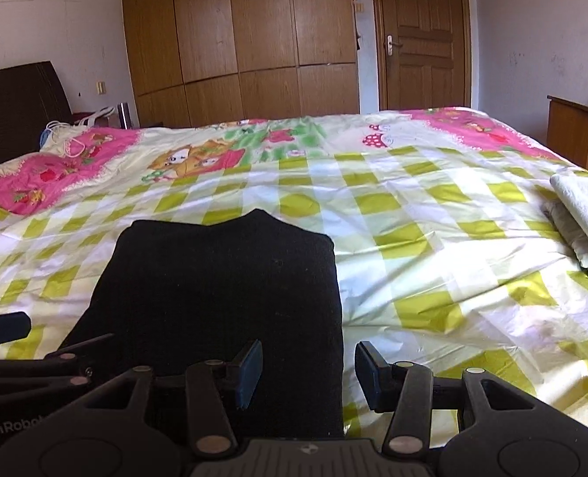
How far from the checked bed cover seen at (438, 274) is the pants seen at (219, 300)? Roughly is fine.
About 216 mm.
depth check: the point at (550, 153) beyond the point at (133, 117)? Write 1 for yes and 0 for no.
0
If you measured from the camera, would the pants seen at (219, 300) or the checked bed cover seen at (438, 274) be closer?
The pants.
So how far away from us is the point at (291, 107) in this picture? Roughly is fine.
About 2336 mm.
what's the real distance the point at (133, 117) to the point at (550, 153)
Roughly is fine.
About 2624 mm.
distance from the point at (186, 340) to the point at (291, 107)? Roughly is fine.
About 2382 mm.
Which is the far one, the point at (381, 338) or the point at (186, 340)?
The point at (381, 338).
